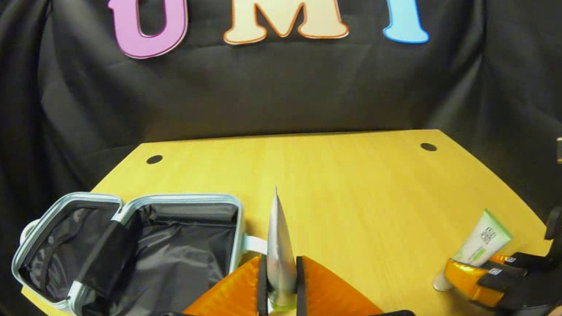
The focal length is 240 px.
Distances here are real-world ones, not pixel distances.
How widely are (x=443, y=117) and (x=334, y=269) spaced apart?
0.705 m

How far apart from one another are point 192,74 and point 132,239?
52.7 cm

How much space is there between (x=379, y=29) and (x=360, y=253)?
0.686 m

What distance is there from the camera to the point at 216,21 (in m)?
0.532

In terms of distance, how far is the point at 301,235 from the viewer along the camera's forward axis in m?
0.379

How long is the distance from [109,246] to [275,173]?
0.406m

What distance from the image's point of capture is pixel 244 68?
0.626m

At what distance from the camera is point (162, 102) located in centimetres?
65.7

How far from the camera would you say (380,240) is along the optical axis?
0.350 metres

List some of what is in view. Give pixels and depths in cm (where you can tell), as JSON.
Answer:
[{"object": "open suitcase", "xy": [139, 258], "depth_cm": 30.8}, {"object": "silvery tube", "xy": [279, 243]}]

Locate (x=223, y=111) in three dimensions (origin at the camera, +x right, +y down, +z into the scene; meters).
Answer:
(-0.177, -0.165, 0.697)

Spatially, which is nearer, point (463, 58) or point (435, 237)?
point (435, 237)

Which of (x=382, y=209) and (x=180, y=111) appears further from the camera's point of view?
(x=180, y=111)

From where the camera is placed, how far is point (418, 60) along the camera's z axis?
60.5 centimetres

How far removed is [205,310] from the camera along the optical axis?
0.249 ft

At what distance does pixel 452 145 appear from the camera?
63.6cm

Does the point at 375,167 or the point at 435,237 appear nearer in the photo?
the point at 435,237

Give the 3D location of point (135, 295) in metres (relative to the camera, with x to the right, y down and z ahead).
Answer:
(-0.220, 0.233, 0.242)
